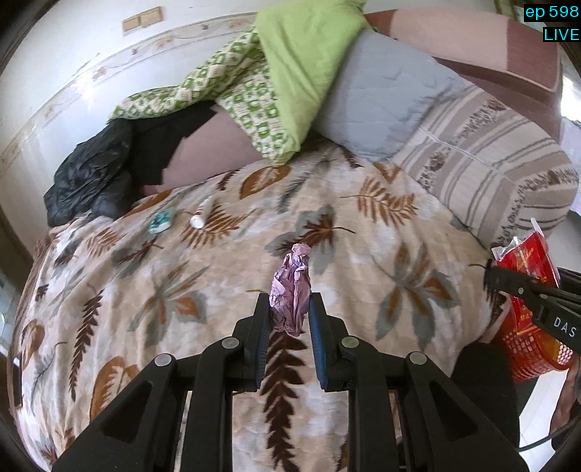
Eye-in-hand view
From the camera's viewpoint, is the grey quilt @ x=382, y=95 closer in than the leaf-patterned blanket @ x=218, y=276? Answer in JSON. {"result": false}
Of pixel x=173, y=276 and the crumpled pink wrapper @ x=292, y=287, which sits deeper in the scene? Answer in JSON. {"result": "pixel x=173, y=276"}
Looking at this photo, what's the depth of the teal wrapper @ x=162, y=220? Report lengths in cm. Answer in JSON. {"result_cm": 43.3}
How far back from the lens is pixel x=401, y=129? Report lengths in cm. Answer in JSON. {"result_cm": 47.1}
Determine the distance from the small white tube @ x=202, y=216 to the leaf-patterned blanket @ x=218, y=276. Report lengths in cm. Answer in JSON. {"result_cm": 15.1}
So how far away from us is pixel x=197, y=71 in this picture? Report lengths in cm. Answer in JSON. {"result_cm": 48.1}
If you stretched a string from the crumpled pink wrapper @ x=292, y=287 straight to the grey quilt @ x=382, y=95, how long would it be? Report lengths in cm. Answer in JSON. {"result_cm": 56.0}
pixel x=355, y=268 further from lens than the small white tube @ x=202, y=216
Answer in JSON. {"result": false}
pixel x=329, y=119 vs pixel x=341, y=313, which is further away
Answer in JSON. {"result": "pixel x=329, y=119"}
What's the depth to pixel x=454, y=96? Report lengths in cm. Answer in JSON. {"result_cm": 35.2}
